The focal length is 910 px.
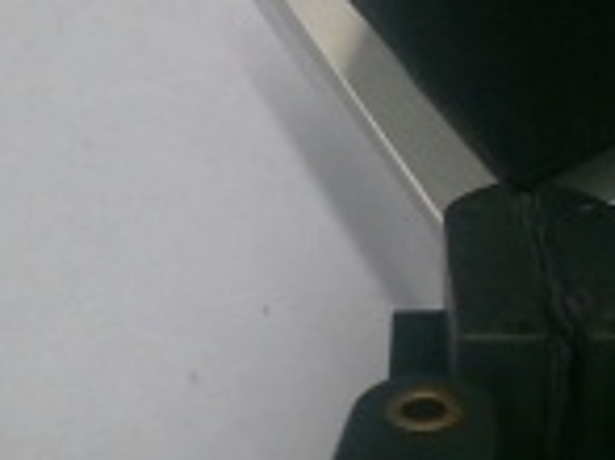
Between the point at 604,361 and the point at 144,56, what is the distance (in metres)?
0.102

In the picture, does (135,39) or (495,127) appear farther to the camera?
(135,39)

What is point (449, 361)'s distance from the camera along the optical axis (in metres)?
0.079

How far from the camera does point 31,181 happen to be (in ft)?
0.474

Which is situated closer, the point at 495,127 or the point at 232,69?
the point at 495,127

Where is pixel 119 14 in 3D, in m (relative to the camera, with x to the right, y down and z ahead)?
(-0.030, -0.036, 0.155)

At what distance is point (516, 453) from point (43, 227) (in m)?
0.088

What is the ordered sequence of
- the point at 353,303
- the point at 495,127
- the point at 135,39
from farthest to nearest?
the point at 135,39 > the point at 353,303 > the point at 495,127

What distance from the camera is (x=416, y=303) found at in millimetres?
130

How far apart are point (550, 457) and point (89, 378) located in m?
0.075

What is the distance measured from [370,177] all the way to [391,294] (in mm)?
19

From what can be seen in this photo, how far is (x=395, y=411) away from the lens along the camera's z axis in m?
0.069

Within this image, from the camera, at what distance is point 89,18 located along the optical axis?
156mm

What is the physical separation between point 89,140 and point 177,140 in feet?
0.044

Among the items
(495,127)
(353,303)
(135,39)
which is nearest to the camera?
(495,127)

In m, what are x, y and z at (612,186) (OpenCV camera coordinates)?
(0.046, -0.007, 0.132)

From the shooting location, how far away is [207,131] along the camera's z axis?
0.474ft

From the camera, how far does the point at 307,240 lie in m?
0.135

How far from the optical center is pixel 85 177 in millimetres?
144

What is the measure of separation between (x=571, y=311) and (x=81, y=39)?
0.345 ft

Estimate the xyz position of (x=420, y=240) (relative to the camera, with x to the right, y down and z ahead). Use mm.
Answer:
(17, 1, 134)

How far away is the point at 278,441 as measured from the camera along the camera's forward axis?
0.124m
